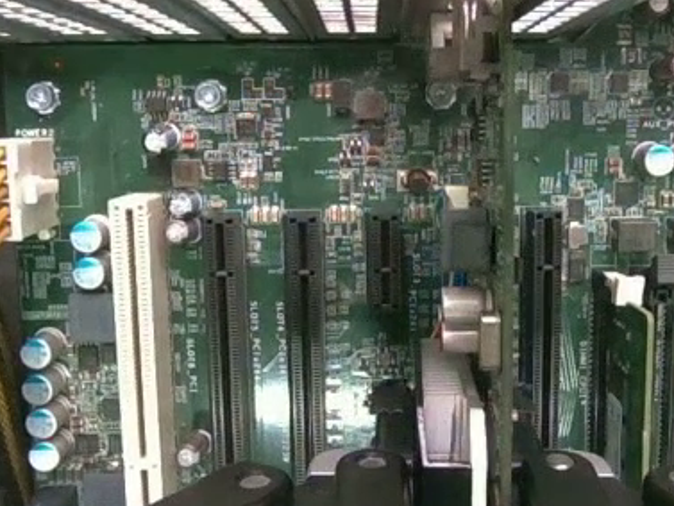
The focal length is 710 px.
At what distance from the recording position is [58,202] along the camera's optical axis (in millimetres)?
186

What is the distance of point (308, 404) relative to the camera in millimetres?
191

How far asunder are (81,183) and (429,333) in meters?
0.10

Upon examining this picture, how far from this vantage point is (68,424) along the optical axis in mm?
196

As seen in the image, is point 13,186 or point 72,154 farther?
point 72,154

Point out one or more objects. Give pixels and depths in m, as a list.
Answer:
- green motherboard [322,142]: 0.180 m

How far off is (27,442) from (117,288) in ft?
0.17

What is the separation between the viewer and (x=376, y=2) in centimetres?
12.2

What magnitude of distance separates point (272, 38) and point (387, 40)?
0.03 m

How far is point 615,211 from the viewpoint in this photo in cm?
17.9

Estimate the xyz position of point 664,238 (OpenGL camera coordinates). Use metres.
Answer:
(0.087, 0.004, -0.179)

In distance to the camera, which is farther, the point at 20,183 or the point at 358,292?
the point at 358,292

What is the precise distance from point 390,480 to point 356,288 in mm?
85

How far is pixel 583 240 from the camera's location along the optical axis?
0.18 meters

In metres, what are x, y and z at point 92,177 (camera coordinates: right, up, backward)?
(-0.062, 0.019, -0.185)

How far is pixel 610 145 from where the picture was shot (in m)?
0.18

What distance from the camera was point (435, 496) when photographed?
0.377ft
